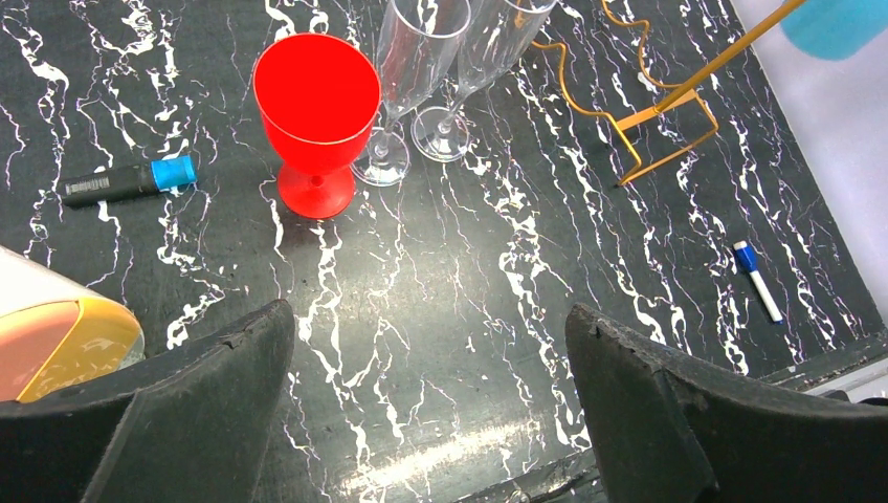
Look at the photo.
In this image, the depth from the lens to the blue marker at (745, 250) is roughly 57.2 cm.
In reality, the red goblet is 7.6 cm wide.
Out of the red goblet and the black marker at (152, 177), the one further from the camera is the black marker.
